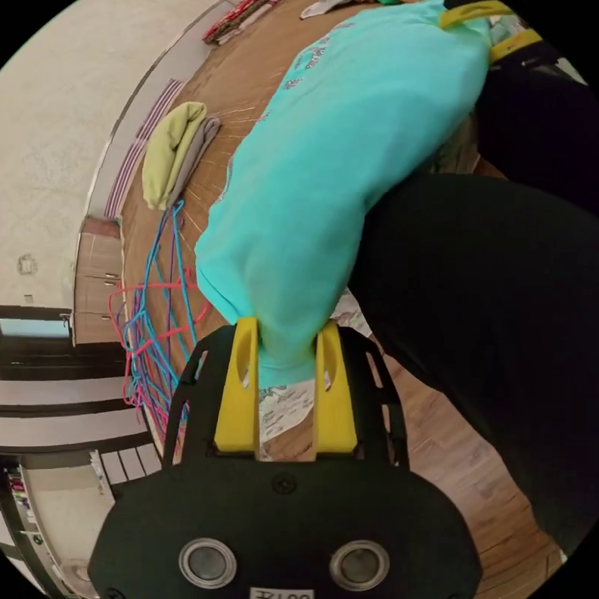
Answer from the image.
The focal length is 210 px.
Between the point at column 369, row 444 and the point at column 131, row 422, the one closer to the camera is the point at column 369, row 444.
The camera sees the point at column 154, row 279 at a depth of 464 mm.
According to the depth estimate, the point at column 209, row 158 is 367 mm from the camera.
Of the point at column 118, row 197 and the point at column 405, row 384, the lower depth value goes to the point at column 405, row 384.
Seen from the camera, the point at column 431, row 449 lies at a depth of 530 mm.
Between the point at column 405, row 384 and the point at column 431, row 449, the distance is 261 mm.
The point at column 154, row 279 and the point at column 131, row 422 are 2610 mm apart.
